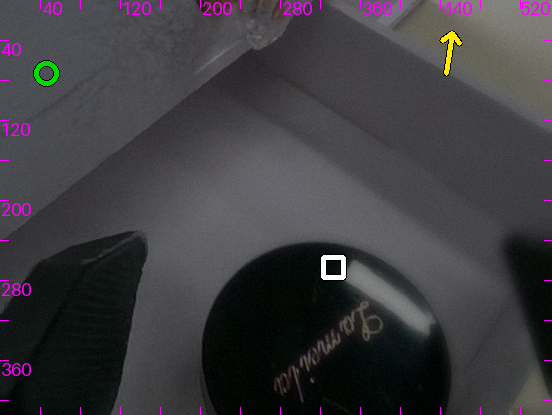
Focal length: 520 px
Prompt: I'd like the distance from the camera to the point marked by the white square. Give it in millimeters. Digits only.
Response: 95

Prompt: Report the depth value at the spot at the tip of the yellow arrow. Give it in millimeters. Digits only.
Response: 250

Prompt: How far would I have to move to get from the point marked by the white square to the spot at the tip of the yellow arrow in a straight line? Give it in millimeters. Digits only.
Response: 197

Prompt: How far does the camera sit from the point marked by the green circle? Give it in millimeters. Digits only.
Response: 84

